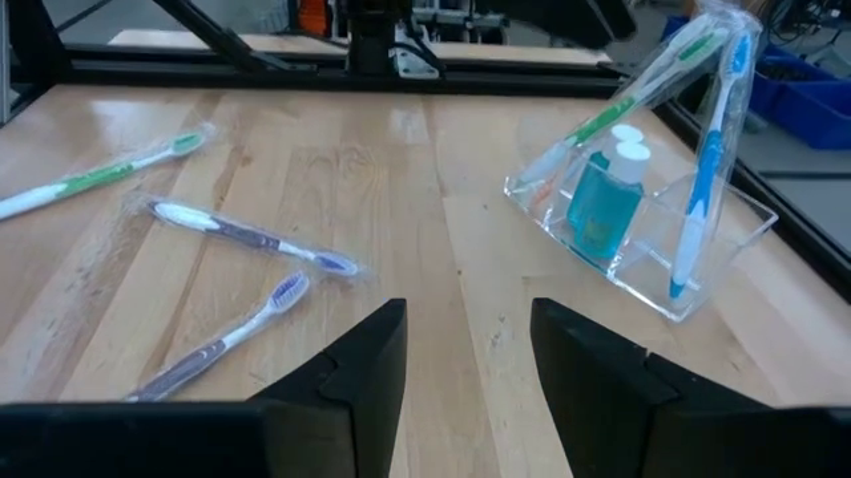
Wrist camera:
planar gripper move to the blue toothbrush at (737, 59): Right: 19 cm, up: 7 cm
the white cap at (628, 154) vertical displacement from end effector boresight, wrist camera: Up: 1 cm
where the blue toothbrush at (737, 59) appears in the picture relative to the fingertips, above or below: Above
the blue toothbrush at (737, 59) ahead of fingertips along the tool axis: 20 cm
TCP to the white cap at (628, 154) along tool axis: 19 cm
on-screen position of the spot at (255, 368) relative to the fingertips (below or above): Below
